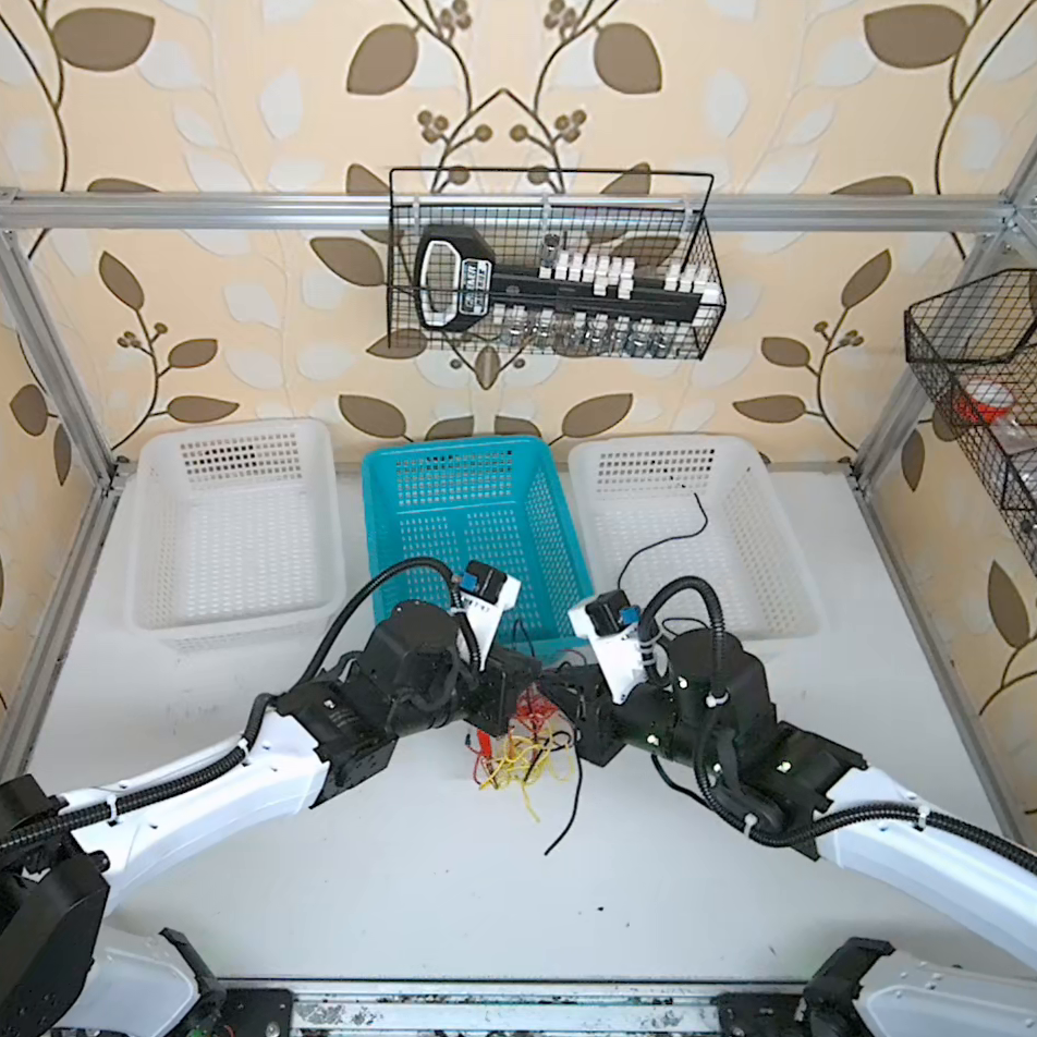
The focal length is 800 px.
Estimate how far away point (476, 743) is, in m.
0.850
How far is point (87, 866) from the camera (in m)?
0.434
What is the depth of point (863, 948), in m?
0.680
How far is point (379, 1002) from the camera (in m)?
0.779
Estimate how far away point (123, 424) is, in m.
1.214
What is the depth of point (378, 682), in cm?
61.9
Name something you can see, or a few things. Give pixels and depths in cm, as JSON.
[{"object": "black cable", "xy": [694, 534], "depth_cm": 112.3}]
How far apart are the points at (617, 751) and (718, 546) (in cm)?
51.9
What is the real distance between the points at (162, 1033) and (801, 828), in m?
0.507
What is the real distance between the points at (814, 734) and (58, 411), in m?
1.042
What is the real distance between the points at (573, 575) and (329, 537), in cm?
31.0
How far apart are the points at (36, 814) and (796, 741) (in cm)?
53.7
